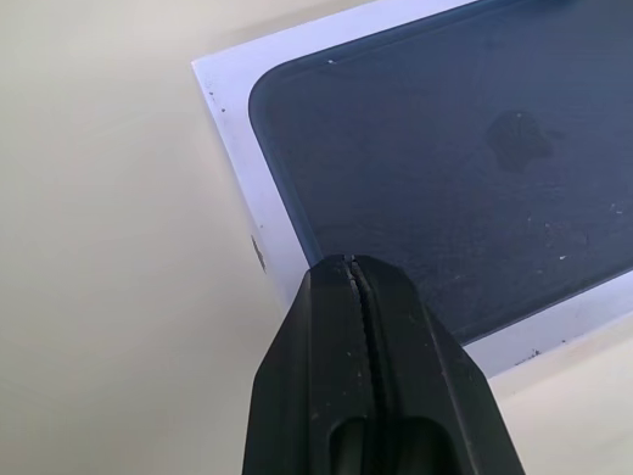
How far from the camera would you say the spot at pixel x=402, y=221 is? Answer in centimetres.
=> 10.2 centimetres
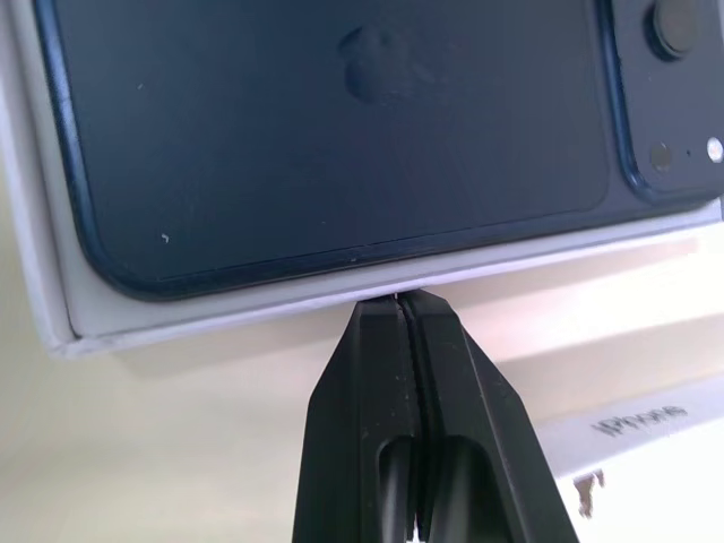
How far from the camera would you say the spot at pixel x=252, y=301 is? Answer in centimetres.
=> 9.0 centimetres
